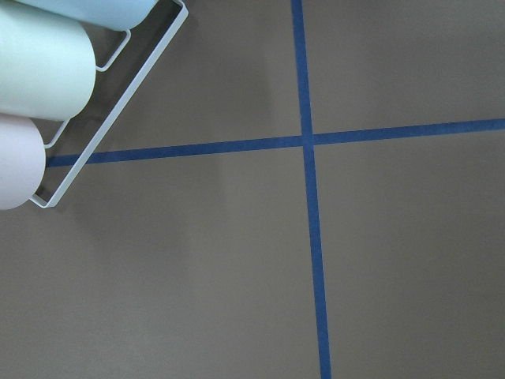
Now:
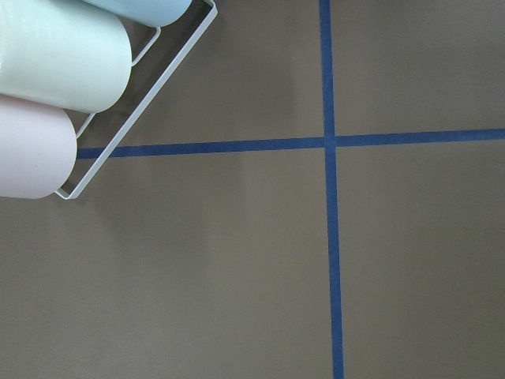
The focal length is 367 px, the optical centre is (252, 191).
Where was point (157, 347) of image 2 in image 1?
[142, 353]
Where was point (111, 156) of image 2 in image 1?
[88, 163]
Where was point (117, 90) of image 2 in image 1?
[83, 95]
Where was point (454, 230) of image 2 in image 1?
[437, 224]
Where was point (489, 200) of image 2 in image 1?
[471, 193]
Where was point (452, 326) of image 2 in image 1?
[438, 321]
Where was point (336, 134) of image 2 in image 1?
[314, 132]
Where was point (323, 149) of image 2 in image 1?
[301, 148]
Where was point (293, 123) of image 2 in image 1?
[269, 122]
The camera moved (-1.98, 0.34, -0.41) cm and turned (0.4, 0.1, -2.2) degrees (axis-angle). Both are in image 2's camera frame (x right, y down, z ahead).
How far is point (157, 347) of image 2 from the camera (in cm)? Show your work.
Same point in image 1: (142, 353)
Lens distortion: small
Corrected for the turn = (142, 353) rotated by (-0.4, -0.1, 2.2) degrees = (135, 352)
Shift in x = 135 - 157 = -22 px
Pixels from centre = 135 - 252 = -117 px
Depth = (focal length × move right - pixels from centre × move ahead) / shift = (367 × (-1.98) - (-117) × (-0.41)) / (-22) = (-726.66 - 47.97) / (-22) = -774.63 / (-22) = 35.2 cm
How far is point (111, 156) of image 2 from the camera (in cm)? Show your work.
Same point in image 1: (88, 163)
Lens distortion: small
Corrected for the turn = (88, 163) rotated by (-0.4, -0.1, 2.2) degrees = (88, 159)
Shift in x = 88 - 111 = -23 px
Pixels from centre = 88 - 252 = -164 px
Depth = (focal length × move right - pixels from centre × move ahead) / shift = (367 × (-1.98) - (-164) × (-0.41)) / (-23) = (-726.66 - 67.24) / (-23) = -793.9 / (-23) = 34.5 cm
